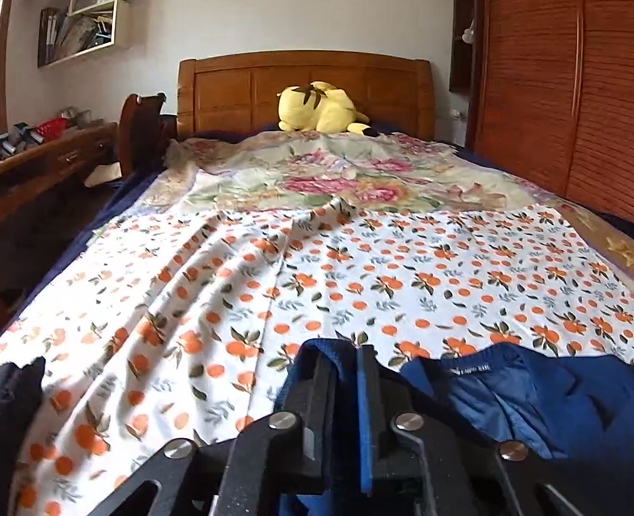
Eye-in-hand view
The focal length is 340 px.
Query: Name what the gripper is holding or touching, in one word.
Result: Fabric
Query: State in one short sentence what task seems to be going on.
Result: The gripper seems to be handling a piece of dark blue clothing on a bed, perhaps to fold or move it.
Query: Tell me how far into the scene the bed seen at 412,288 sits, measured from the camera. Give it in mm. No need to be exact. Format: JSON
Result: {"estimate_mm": 496}
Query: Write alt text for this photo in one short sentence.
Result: A black gripper reaches over a bed with an orange-patterned white cover, with a yellow plush toy by the wooden headboard.
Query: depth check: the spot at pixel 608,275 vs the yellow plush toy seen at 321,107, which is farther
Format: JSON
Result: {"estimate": "yellow plush toy seen at 321,107"}
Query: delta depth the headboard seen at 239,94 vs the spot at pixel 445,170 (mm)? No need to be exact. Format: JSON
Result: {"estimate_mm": 468}
